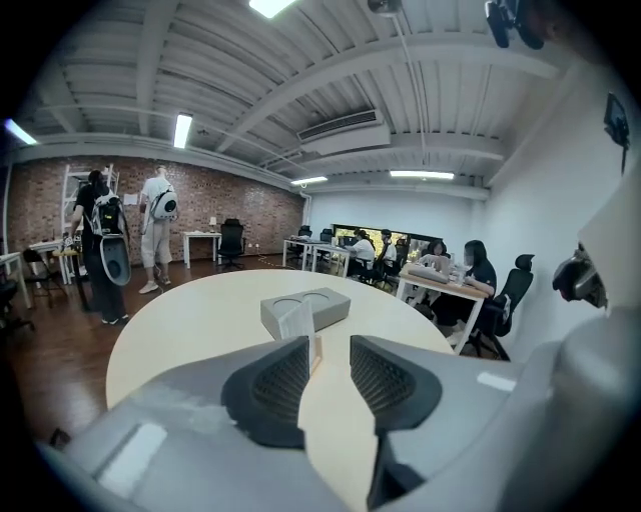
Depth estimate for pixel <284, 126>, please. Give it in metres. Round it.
Estimated at 2.02 metres.
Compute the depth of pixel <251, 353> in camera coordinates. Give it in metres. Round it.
I'd say 0.08 metres.
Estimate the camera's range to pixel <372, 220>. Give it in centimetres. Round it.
I'd estimate 376 centimetres.
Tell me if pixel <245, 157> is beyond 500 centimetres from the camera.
no
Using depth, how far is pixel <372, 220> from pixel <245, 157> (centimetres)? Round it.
Close to 356 centimetres.
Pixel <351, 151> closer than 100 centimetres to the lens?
no
